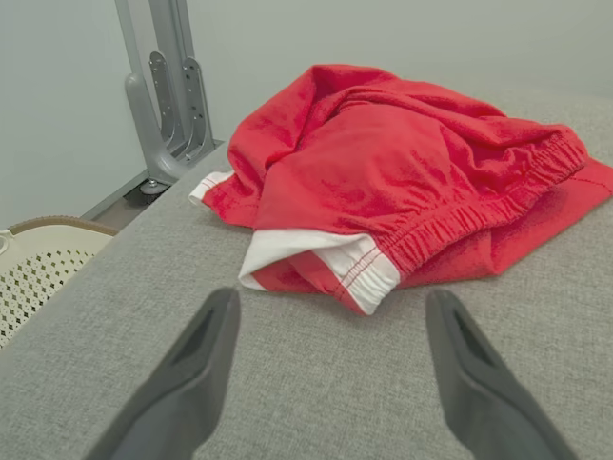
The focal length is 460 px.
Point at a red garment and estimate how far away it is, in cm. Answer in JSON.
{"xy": [396, 188], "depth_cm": 21.0}
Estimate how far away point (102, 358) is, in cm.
21.3
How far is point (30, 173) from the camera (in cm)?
63.2
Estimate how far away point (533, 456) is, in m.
0.07
